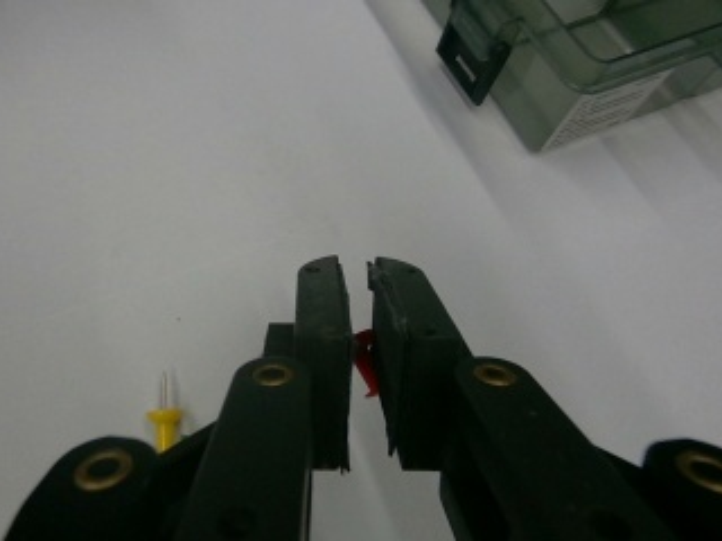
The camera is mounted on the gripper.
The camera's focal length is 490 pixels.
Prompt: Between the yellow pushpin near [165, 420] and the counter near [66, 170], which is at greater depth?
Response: counter

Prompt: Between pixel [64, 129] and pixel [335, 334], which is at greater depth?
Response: pixel [64, 129]

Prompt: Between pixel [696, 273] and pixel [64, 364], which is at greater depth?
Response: pixel [696, 273]

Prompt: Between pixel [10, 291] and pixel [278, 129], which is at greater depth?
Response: pixel [278, 129]

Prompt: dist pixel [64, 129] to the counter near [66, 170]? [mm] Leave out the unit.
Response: 17

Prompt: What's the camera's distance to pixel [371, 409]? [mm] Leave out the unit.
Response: 123

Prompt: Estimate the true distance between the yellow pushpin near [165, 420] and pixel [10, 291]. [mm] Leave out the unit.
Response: 62

